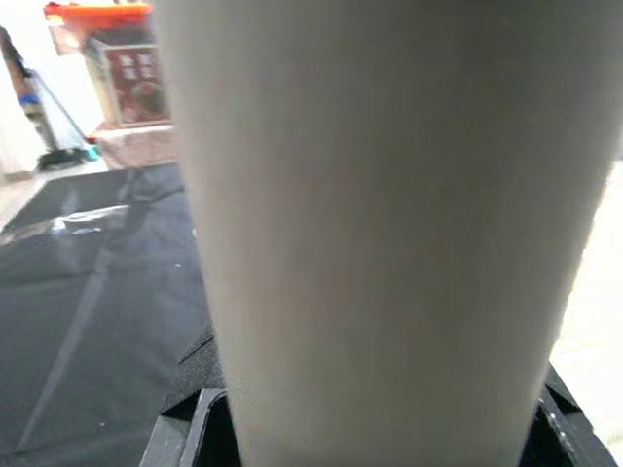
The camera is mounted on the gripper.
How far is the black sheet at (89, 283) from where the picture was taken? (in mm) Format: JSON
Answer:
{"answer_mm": 462}
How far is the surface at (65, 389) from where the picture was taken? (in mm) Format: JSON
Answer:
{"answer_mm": 321}
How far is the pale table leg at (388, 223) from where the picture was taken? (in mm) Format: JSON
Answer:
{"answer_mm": 45}
